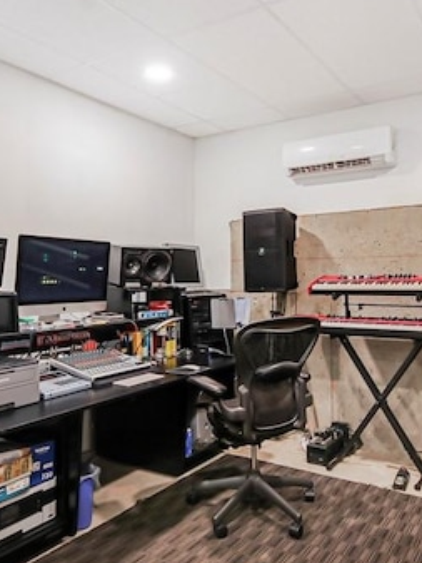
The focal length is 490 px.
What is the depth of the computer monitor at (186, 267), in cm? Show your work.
Edge pixels: (184, 244), (184, 286)
Real span: about 33.8 cm
Span in the image = 286 - 244 = 42 px
Distance from the camera = focal length * real span / span in the image = 490 * 33.8 / 42 = 394.3 cm
